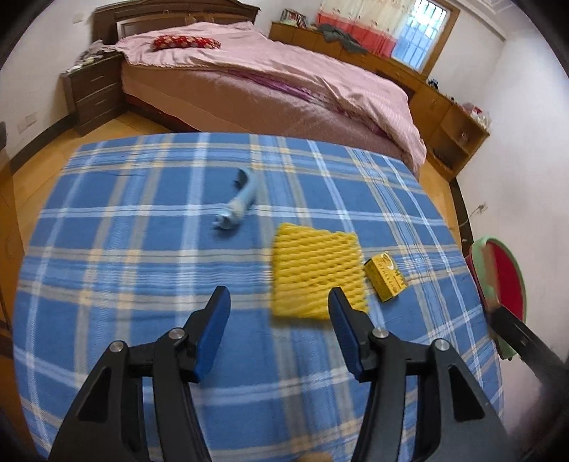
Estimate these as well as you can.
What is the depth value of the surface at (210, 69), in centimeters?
75.1 centimeters.
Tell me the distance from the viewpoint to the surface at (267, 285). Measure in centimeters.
16.2 centimeters.
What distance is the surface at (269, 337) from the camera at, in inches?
5.5 inches.
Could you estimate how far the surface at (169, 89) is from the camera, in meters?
0.862 meters.
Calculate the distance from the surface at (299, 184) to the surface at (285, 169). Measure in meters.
0.028 meters.
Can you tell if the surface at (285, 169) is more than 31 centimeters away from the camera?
Nope.
